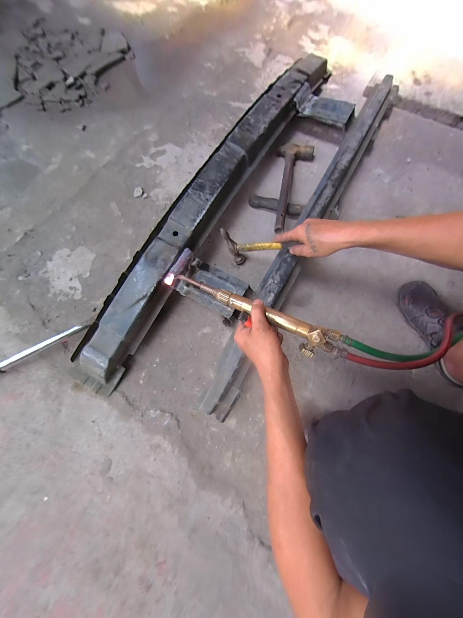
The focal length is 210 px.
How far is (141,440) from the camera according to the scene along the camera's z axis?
1.505 ft

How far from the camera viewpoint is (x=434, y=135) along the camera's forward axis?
72.0 cm

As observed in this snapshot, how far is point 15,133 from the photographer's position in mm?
720

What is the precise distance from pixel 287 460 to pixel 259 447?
0.237 meters

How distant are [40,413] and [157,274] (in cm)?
39.4

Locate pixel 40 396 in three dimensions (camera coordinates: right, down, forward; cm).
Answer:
(-42.8, 19.7, 47.0)

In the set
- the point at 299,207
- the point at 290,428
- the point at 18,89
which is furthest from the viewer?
the point at 18,89

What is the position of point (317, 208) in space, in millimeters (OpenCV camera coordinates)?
(221, -259, 539)

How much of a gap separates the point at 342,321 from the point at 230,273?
1.064 feet

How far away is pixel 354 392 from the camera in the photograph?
0.504 metres

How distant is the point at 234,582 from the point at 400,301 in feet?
2.276

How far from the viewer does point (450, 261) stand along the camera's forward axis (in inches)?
12.42

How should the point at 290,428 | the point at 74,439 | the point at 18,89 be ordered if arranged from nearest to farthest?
the point at 290,428, the point at 74,439, the point at 18,89

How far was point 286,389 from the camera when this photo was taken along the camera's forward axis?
1.010ft

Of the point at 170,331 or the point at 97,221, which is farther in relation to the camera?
the point at 97,221

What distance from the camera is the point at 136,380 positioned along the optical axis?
50.7 cm

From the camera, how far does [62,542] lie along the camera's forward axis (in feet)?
1.230

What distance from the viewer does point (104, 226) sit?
629 millimetres

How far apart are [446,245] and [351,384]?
344mm

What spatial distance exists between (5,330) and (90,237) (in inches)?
12.42

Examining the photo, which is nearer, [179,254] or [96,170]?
[179,254]

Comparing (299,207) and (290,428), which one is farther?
(299,207)

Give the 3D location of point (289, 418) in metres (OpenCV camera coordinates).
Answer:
(0.081, 0.153, 0.293)
